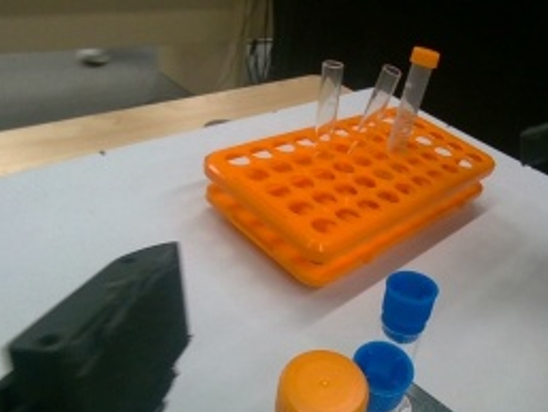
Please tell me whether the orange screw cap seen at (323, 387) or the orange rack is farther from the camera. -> orange rack
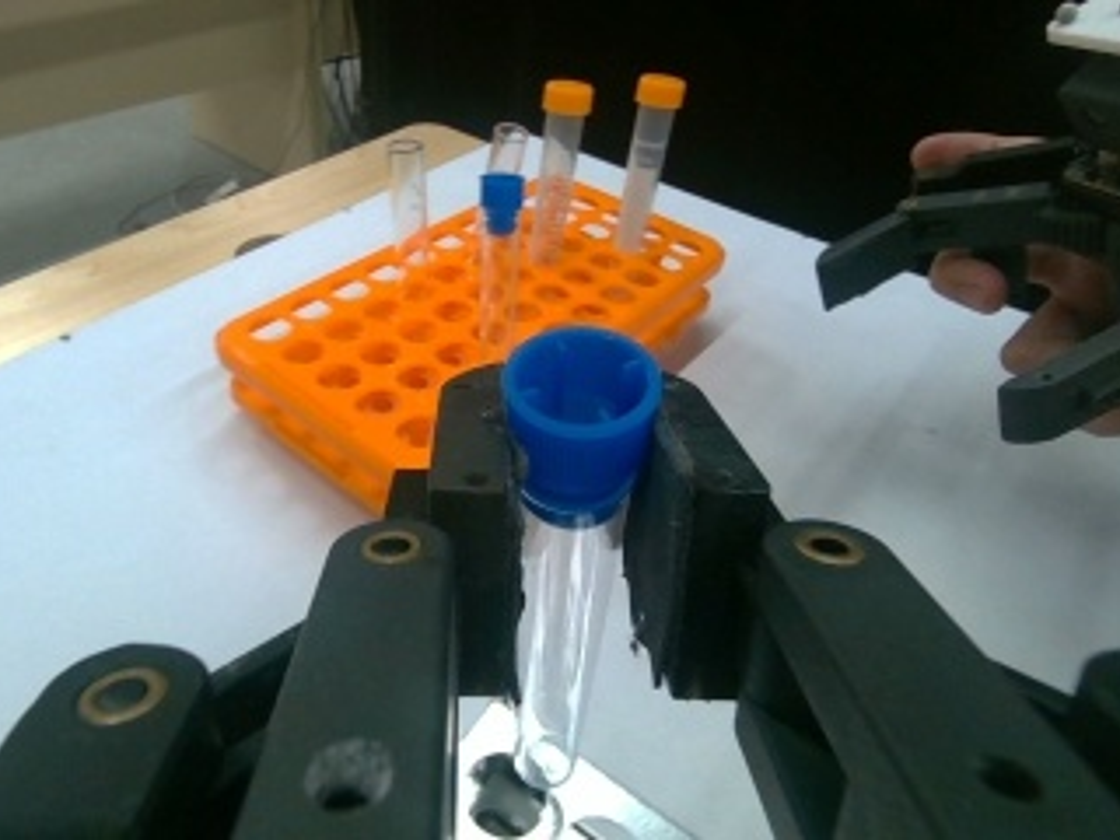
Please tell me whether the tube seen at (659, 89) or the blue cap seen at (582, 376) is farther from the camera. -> tube
